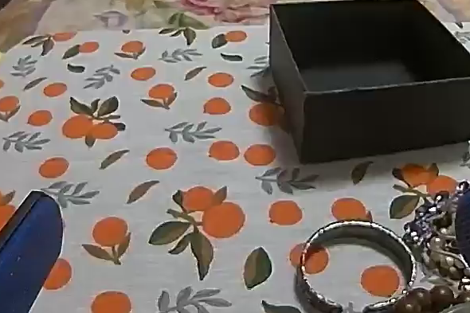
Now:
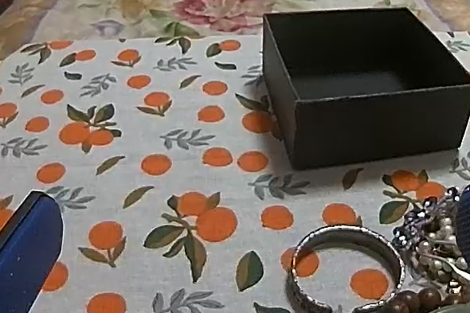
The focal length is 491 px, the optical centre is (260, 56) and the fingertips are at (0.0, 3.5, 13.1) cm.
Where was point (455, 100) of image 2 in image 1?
[465, 92]
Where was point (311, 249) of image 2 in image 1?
[321, 245]
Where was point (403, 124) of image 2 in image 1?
[413, 116]
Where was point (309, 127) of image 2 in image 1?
[318, 119]
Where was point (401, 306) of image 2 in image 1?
[413, 304]
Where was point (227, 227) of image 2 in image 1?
[234, 223]
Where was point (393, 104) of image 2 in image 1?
[402, 96]
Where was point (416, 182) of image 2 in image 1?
[426, 176]
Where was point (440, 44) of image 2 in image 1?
[449, 35]
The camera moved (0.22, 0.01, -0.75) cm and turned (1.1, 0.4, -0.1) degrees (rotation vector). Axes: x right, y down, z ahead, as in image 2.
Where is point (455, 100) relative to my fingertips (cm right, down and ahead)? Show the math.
Match in image 1: (465, 92)
Lens distortion: too large to triangulate
Depth ≈ 30.8 cm
Right of the camera ≈ 13.0 cm
Down from the camera ≈ 3.0 cm
Offset = (right, down, depth) − fingertips = (13.0, 3.0, 30.8) − (0.0, 3.5, 13.1) = (13.0, -0.5, 17.7) cm
Would closing now pinch that exact spot? no
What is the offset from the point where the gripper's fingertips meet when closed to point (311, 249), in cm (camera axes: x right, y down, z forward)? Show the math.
Match in image 1: (321, 245)
Lens distortion: too large to triangulate
Depth ≈ 26.0 cm
Right of the camera ≈ 2.9 cm
Down from the camera ≈ 10.9 cm
Offset = (right, down, depth) − fingertips = (2.9, 10.9, 26.0) − (0.0, 3.5, 13.1) = (2.9, 7.4, 12.9) cm
Would closing now pinch that exact spot? no
